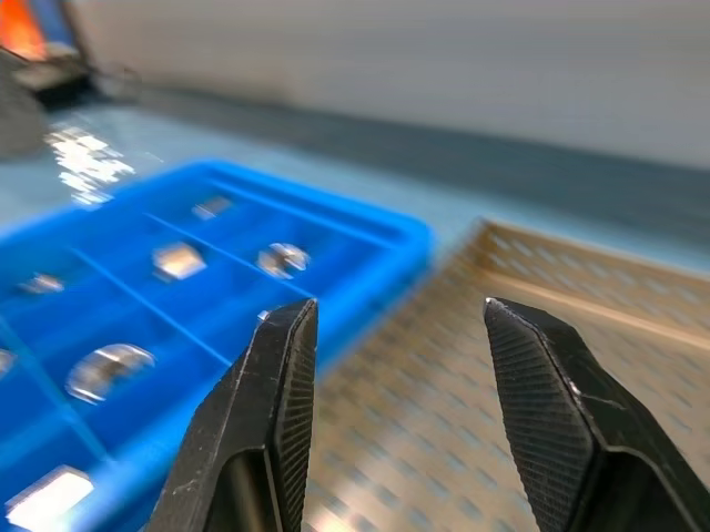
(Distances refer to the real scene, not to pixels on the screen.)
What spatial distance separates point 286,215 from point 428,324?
0.128 meters

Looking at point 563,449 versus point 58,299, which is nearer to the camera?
point 563,449

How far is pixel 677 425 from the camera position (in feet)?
0.622

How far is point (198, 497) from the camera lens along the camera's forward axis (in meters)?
0.054

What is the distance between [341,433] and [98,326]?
138mm

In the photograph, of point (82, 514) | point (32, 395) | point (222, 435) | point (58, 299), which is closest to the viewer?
point (222, 435)

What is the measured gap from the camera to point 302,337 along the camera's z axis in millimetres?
81

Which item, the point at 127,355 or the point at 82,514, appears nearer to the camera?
the point at 82,514

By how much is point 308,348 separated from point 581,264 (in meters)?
0.228

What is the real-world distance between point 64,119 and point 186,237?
25.89 inches

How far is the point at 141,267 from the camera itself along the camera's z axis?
0.931ft

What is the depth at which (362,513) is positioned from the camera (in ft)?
0.555

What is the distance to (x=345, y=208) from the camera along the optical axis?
27.2cm

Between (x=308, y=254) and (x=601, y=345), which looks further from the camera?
(x=308, y=254)

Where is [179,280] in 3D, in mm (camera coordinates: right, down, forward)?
(-97, 7, 261)

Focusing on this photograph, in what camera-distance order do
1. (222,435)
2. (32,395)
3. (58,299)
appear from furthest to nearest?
(58,299) > (32,395) > (222,435)

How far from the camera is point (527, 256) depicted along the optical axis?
277mm

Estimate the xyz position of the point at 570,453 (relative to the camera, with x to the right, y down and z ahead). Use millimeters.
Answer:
(34, 27, 64)

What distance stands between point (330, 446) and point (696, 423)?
16.2 cm

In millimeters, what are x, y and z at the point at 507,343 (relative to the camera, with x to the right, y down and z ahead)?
(34, 15, 90)

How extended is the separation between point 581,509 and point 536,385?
0.020 meters

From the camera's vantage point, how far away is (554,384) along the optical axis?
7.0 cm

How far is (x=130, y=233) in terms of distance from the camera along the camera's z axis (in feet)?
1.050
